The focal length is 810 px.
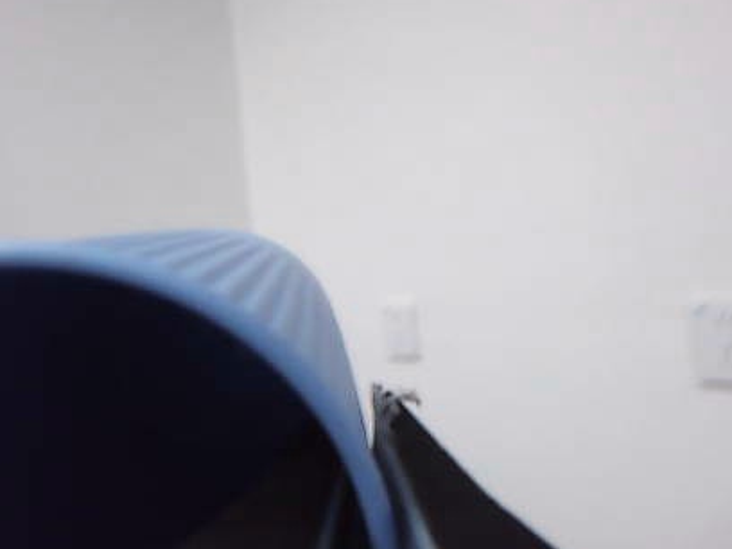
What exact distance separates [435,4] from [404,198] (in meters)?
0.259

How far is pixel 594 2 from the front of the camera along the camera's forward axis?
0.894 metres

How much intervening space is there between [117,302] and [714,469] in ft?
2.717

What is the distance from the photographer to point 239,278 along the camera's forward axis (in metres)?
0.137

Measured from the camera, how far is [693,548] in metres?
0.885

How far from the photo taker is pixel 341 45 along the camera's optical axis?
1.158m

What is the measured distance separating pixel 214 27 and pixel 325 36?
21.0 cm

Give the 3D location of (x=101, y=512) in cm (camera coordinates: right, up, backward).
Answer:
(-5.4, -4.8, -16.6)

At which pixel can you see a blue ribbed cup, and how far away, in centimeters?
[92, 372], 17.0 centimeters

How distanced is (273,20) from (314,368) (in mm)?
1224

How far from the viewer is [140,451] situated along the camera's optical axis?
0.180 m

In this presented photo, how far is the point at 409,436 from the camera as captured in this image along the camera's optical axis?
0.371ft

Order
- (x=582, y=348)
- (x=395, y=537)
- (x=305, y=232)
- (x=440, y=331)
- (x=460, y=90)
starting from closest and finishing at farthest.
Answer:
(x=395, y=537) → (x=582, y=348) → (x=460, y=90) → (x=440, y=331) → (x=305, y=232)

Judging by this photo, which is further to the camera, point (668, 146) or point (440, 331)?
point (440, 331)

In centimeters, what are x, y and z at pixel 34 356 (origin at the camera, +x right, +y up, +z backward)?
(-6.2, -1.5, -15.4)

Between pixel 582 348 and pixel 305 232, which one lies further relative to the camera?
pixel 305 232

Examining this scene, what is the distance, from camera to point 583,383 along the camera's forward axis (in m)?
0.966

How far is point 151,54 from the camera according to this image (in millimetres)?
1215
